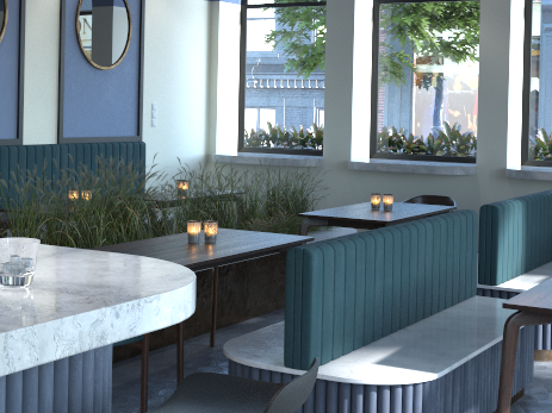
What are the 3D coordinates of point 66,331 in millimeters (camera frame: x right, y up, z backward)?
(-417, -248, -2103)

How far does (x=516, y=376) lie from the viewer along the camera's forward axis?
5634 mm

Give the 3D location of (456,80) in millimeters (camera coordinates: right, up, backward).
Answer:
(1823, 1288, -10827)

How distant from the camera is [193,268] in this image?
18.0ft

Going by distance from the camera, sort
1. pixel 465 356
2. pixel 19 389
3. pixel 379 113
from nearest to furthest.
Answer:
pixel 19 389 → pixel 465 356 → pixel 379 113

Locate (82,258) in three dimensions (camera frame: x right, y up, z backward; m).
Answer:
(-0.53, -0.14, -2.88)

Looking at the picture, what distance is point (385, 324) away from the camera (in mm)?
5093

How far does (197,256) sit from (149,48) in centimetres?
554

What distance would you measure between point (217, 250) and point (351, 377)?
5.02 feet

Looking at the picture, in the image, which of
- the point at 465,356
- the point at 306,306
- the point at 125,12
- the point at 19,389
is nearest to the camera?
the point at 19,389

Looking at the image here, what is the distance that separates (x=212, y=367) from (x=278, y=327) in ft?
3.75

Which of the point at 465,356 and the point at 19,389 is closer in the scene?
the point at 19,389

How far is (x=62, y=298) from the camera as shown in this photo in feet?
7.55

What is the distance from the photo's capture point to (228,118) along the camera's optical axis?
11.8m

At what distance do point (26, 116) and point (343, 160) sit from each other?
3.45 meters

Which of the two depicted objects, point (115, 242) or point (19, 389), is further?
point (115, 242)

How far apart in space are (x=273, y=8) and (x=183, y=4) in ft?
3.90

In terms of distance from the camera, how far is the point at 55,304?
2.23 m

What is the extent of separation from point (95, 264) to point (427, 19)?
864 cm

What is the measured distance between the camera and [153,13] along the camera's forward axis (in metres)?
10.6

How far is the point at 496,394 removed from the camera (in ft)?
17.5

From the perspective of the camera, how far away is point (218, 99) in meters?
11.6

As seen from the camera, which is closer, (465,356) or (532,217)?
(465,356)
